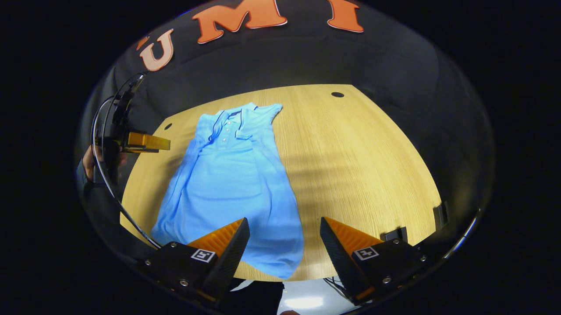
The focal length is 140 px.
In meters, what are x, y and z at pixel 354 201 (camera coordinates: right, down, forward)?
(0.134, 0.084, 0.221)

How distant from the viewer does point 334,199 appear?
0.232 metres

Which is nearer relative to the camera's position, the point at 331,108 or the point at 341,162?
the point at 341,162

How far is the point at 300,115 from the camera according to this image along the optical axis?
406 millimetres

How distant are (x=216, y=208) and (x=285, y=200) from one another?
140 mm

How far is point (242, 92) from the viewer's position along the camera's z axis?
592 millimetres

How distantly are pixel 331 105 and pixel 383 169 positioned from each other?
0.302 m

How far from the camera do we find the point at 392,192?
212 mm

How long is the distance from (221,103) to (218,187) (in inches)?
19.91

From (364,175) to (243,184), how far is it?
249 millimetres

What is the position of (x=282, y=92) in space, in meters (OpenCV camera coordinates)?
(0.004, -0.343, 0.542)

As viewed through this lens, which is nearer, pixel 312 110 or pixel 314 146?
pixel 314 146

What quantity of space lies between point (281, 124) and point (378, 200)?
0.329 m

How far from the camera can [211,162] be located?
1.052 feet

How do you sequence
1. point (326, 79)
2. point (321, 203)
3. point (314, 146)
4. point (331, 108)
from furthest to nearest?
point (326, 79) > point (331, 108) > point (314, 146) > point (321, 203)

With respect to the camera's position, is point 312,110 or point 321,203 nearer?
point 321,203

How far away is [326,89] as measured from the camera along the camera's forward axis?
0.521 meters

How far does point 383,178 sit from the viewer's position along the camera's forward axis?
0.236m

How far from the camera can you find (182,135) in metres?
0.444

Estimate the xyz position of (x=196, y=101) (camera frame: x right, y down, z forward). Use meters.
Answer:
(-0.457, -0.367, 0.590)

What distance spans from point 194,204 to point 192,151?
0.179 m

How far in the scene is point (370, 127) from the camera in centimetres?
33.4

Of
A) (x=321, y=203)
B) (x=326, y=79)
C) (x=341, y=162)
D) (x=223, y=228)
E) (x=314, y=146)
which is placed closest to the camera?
(x=223, y=228)
